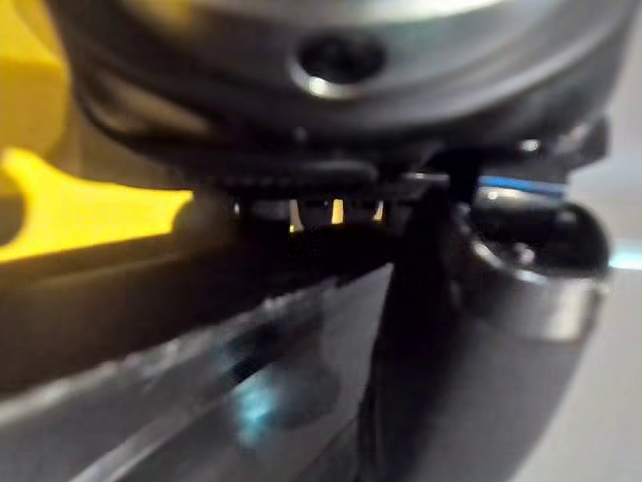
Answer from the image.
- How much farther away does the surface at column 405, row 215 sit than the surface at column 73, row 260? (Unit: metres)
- 0.020 m
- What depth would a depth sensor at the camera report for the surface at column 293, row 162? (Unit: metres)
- 0.046 m
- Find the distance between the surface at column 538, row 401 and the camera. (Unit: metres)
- 0.042 m
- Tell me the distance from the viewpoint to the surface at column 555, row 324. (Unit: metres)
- 0.037 m
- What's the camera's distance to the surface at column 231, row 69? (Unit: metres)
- 0.037 m
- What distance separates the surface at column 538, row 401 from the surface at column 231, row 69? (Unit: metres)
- 0.061 m
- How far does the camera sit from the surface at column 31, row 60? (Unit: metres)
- 0.055 m
